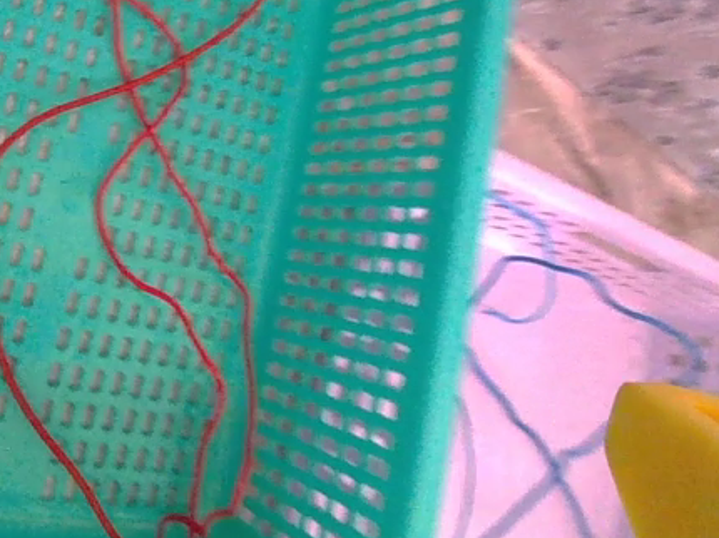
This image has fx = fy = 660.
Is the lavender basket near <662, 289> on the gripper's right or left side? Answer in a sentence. To reach the lavender basket near <662, 289>, the hand has to go right.
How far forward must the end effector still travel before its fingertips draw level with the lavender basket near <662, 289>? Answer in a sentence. Looking down the gripper's axis, the fingertips are behind the lavender basket near <662, 289> by 25.2 cm.
